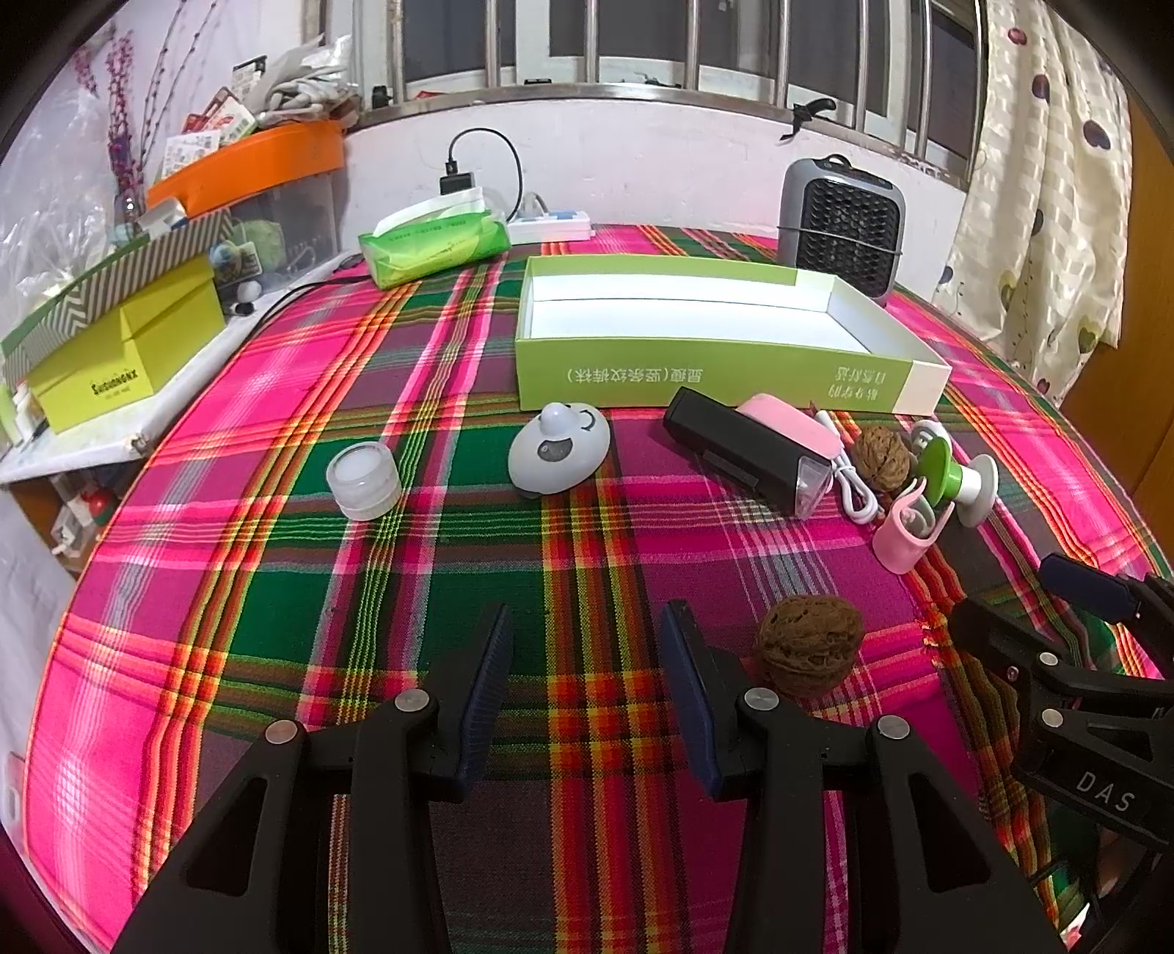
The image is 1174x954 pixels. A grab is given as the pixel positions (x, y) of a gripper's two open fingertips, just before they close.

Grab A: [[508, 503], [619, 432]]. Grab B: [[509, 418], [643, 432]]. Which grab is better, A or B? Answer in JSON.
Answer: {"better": "A", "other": "slips"}

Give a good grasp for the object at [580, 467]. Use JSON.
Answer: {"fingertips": [[500, 492], [616, 434]]}

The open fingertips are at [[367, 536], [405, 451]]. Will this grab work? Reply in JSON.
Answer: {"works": true}

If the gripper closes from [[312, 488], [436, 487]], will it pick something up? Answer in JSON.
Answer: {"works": true}

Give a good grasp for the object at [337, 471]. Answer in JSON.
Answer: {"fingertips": [[313, 517], [424, 465]]}

